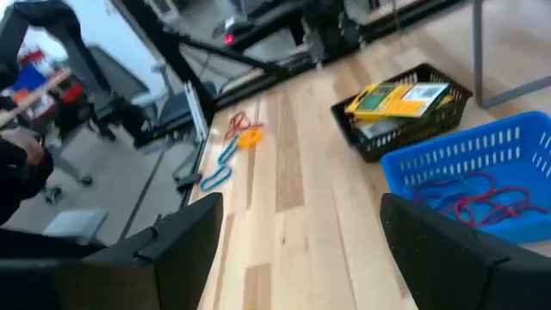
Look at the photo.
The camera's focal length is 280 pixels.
hmm, the blue slotted plastic bin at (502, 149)... left of my hand or right?
right
Suppose you drive the end effector forward by 40 cm. Would you still come up short of the blue slotted plastic bin? True or false?
false
